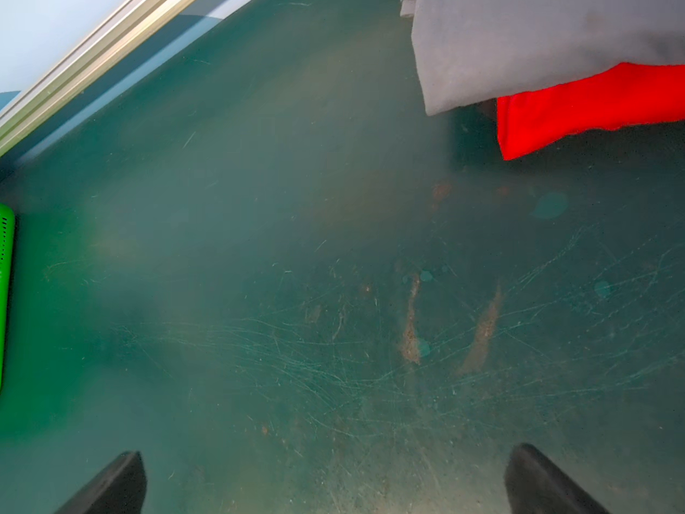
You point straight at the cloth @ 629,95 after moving 16 centimeters right and 8 centimeters up.
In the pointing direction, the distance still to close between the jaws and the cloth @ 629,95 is 14 centimeters.
